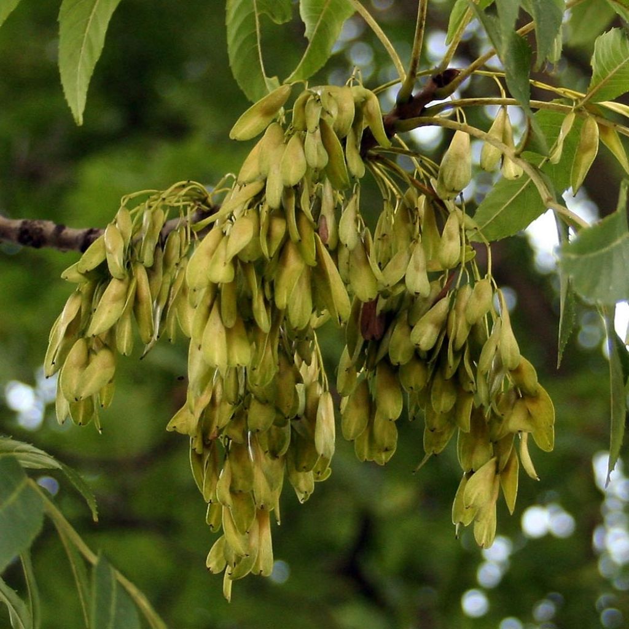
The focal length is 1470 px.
the green leaf at pixel (522, 190) broader than 4 centimetres
(Y/N)

N.

The hanging seed bunch at pixel (284, 307) width? A rough figure will do.

Around 22 centimetres.

Say the depth of the green leaf at pixel (522, 190). A rough figure will do.

Around 70 centimetres.

